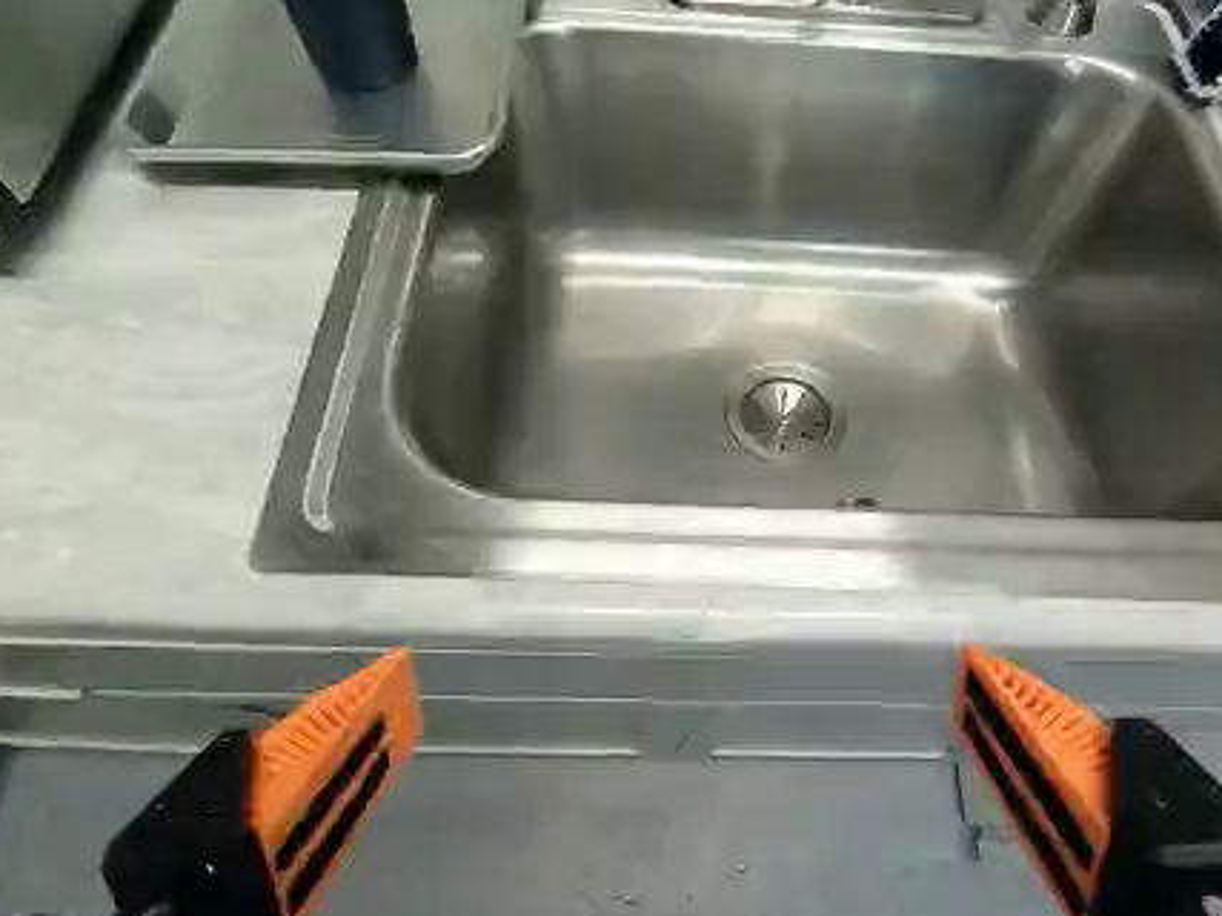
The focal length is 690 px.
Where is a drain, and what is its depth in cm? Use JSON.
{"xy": [782, 419], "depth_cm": 63.0}
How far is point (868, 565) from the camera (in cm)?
34.3
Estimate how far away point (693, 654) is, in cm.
34.6
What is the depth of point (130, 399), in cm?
35.9
